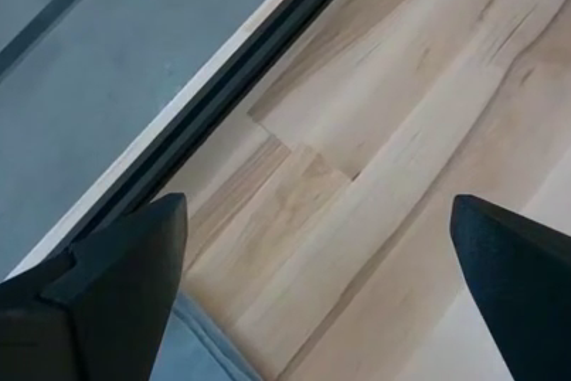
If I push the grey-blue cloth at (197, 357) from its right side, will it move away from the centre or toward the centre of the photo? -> Away from the centre.
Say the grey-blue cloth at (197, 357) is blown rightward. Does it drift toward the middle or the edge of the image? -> The middle.
